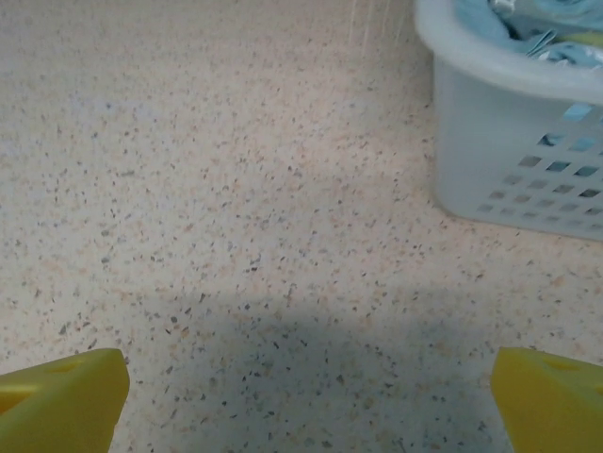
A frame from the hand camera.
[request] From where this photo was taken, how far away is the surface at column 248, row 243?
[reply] around 7.5 in
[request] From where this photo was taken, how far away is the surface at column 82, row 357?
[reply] around 3.3 in
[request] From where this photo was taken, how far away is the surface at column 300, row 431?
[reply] around 5.5 in
